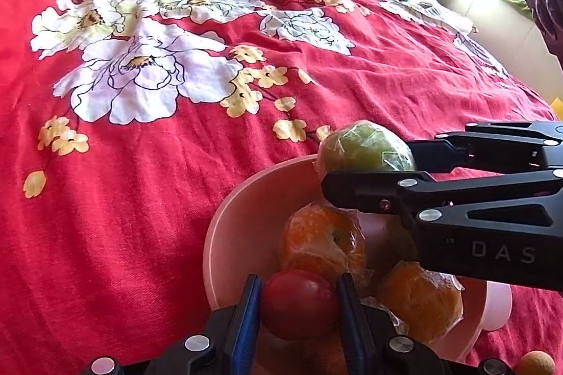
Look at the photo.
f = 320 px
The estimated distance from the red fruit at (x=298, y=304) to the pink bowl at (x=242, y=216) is 5.5 cm.
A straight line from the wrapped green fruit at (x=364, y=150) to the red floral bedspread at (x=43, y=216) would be 16.3 cm long.
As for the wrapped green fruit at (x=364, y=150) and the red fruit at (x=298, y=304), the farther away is the wrapped green fruit.
